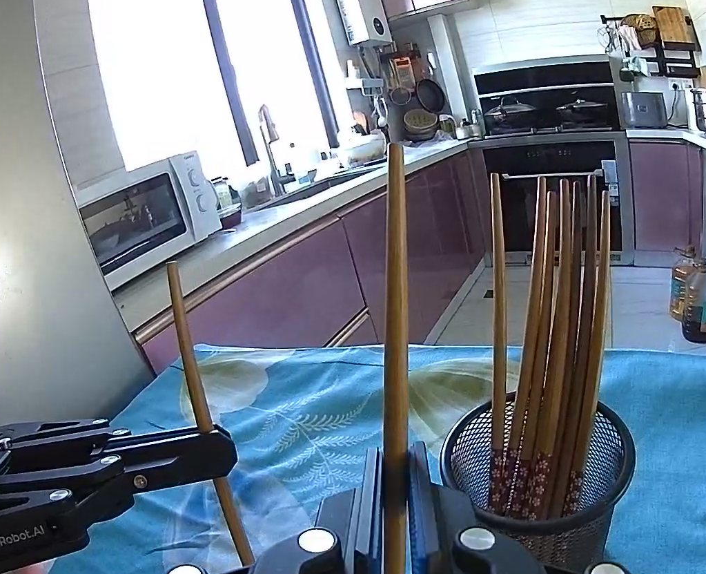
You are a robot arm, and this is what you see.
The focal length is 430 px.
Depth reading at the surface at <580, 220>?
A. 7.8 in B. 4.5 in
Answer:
A. 7.8 in
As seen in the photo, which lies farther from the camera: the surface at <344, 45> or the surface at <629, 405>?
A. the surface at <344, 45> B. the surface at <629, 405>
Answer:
A. the surface at <344, 45>
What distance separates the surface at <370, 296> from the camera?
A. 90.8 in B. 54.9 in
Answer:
B. 54.9 in
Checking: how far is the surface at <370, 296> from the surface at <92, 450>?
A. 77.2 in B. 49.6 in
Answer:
B. 49.6 in
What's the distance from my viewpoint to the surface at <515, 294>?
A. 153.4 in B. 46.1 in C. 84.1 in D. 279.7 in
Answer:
C. 84.1 in
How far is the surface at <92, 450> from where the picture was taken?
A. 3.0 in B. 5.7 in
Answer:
B. 5.7 in
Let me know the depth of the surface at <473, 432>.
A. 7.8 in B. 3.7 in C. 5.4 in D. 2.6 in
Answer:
A. 7.8 in
